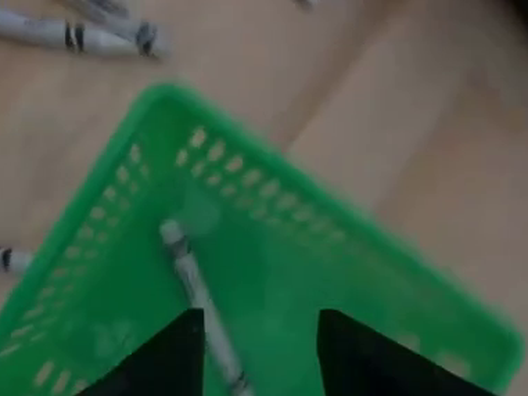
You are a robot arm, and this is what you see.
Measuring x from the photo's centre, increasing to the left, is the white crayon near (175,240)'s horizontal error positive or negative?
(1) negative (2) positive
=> 2
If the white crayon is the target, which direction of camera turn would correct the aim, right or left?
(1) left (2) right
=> 1
